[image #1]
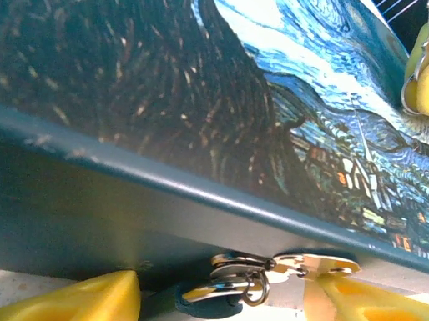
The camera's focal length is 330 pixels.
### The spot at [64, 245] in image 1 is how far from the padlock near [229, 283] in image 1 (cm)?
4.0

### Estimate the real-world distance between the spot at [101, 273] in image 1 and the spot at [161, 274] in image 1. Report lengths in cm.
1.7

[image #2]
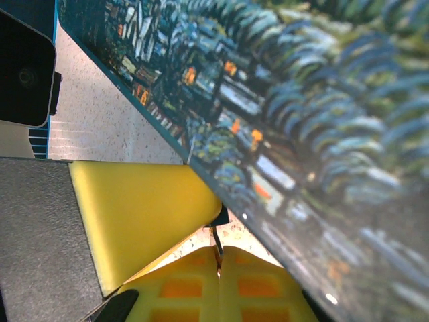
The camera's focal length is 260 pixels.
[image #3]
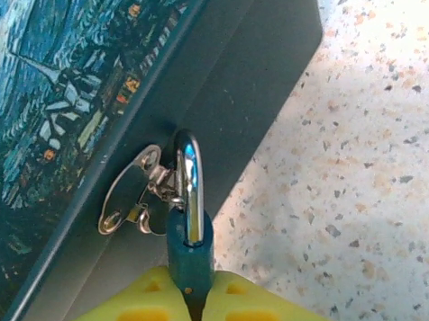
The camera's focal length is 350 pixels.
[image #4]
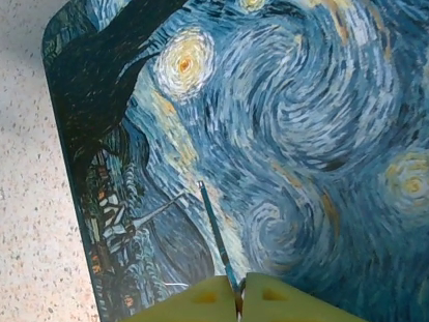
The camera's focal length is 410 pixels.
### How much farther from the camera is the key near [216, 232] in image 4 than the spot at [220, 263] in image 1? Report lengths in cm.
3.5

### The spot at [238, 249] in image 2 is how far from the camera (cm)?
8.7

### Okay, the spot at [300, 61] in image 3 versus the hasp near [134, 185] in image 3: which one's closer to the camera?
hasp near [134, 185] in image 3

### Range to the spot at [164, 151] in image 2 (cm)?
19.5

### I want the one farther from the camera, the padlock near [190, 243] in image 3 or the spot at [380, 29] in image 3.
spot at [380, 29] in image 3

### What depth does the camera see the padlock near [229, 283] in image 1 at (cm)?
8.1

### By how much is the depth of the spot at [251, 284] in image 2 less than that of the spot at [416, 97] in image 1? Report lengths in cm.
3.9

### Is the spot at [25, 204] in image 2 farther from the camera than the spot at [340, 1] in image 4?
Nope

